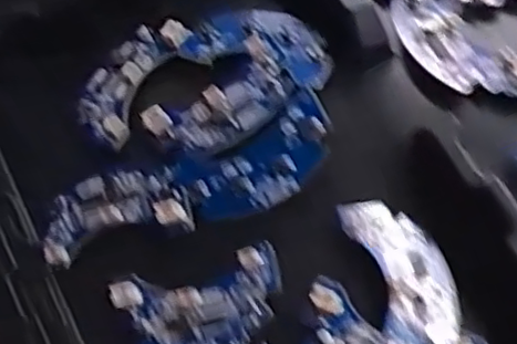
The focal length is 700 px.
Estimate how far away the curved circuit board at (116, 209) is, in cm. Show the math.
Endpoints: (41, 242), (189, 196)
True span ≈ 6.2 cm
Apparent span = √((189 - 41)² + (242 - 196)²) = 155 px
Depth = focal length · true span / apparent span = 700 · 6.2 / 155 = 28.0 cm
